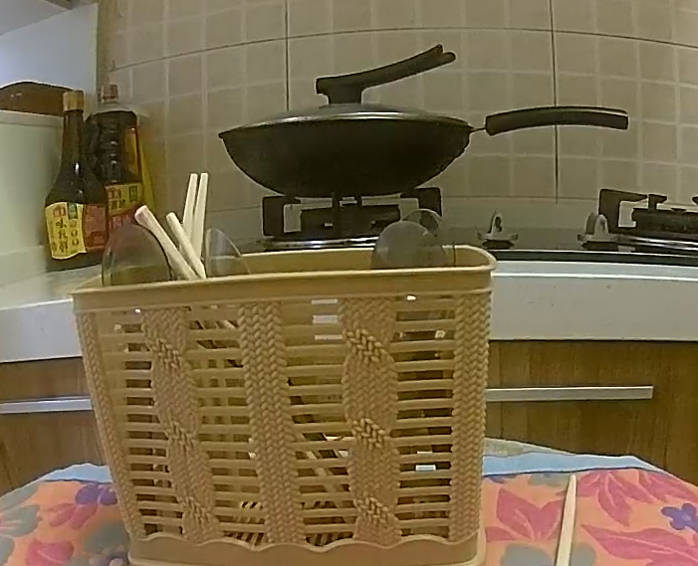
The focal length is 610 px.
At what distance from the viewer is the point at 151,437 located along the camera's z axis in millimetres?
264

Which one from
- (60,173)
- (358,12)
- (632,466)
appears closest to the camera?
(632,466)

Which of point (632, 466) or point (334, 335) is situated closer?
point (334, 335)

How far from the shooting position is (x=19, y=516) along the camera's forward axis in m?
0.327

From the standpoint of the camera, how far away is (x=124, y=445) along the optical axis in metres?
0.268

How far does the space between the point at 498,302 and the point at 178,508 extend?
0.903ft

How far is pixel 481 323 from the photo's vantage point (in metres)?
0.242

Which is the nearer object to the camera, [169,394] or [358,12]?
[169,394]

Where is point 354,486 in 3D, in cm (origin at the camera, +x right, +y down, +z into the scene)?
(0.2, 8.8, 25.6)

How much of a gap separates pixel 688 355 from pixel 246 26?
0.908m

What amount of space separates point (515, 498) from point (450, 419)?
11.2cm

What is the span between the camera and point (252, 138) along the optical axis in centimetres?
68.0

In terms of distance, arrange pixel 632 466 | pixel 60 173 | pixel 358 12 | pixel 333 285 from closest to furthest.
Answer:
1. pixel 333 285
2. pixel 632 466
3. pixel 60 173
4. pixel 358 12

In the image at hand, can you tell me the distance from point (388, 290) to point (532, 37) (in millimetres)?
898

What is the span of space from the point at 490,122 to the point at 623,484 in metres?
0.510

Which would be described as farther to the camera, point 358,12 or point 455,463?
point 358,12

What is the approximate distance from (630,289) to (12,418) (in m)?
0.567

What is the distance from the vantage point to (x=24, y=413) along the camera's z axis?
518 mm

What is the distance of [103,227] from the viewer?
885 millimetres

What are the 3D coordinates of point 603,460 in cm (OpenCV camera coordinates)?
(16.5, 11.0, 35.8)

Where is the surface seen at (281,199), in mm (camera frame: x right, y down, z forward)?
(-88, -111, 793)

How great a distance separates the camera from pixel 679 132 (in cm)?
95.1

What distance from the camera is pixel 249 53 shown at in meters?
1.032
